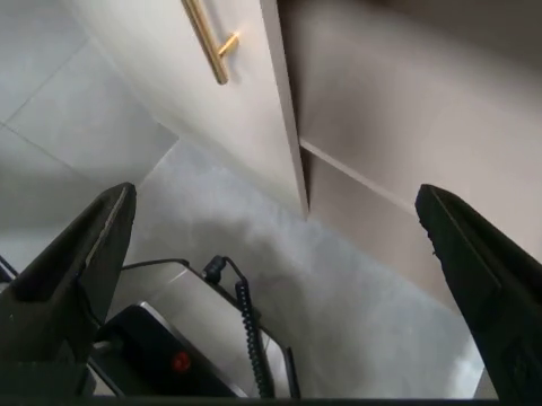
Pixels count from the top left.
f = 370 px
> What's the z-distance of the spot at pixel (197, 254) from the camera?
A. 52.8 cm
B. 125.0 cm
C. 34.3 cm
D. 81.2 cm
D. 81.2 cm
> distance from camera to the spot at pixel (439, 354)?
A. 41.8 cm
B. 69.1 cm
B. 69.1 cm
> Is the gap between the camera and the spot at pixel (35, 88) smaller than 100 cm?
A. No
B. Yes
B. Yes
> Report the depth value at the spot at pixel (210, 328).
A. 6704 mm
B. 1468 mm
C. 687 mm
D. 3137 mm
C. 687 mm
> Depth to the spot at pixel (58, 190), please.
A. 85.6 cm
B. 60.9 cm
A. 85.6 cm
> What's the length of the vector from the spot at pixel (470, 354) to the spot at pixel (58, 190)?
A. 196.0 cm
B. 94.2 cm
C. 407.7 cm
B. 94.2 cm
